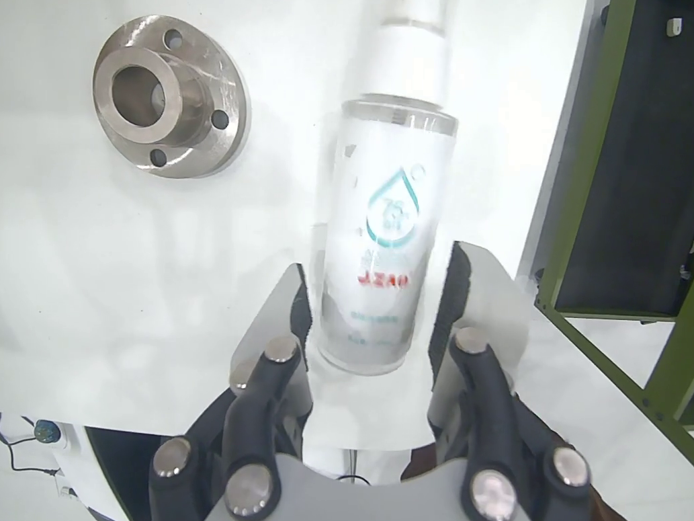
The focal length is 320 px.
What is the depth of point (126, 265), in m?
0.149
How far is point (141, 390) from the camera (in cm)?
17.9
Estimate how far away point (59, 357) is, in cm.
17.0
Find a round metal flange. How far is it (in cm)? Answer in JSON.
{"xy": [171, 99], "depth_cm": 10.2}
